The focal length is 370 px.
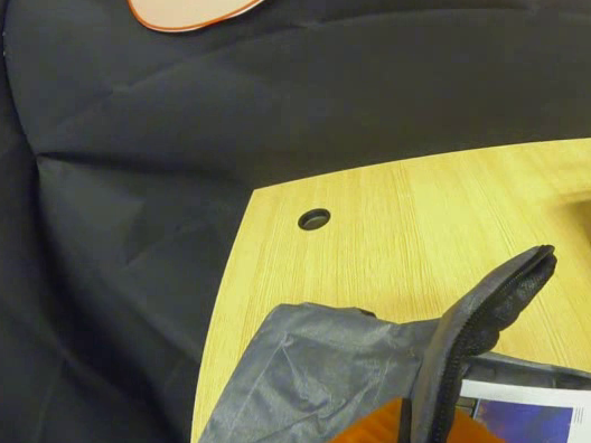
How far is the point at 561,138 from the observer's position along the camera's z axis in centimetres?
56.9

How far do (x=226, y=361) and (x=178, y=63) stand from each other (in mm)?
544

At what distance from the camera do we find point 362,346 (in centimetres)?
34.5

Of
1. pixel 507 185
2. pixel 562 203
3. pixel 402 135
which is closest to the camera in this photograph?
pixel 562 203

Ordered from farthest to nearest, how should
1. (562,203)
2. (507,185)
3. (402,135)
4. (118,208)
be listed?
1. (118,208)
2. (402,135)
3. (507,185)
4. (562,203)

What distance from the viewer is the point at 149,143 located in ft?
2.231

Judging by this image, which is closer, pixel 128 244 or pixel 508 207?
pixel 508 207

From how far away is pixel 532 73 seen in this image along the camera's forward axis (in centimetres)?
48.4

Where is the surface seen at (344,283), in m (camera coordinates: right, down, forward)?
(0.065, 0.096, 0.478)

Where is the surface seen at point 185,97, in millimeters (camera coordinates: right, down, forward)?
(-218, -255, 608)

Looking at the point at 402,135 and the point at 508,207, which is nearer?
the point at 508,207

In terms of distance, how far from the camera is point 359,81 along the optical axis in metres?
0.560

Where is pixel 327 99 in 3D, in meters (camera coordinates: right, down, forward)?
(0.042, -0.241, 0.592)

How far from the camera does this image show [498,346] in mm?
316

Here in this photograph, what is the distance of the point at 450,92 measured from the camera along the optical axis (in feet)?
1.803

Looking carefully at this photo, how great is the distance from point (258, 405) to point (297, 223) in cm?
36.9

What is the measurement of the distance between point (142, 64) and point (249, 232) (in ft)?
1.380

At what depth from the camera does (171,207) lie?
2.603 ft

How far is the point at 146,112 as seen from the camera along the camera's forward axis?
2.065ft

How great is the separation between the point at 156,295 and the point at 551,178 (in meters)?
0.893

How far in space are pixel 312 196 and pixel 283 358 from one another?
1.270 ft

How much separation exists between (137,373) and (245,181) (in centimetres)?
58.2
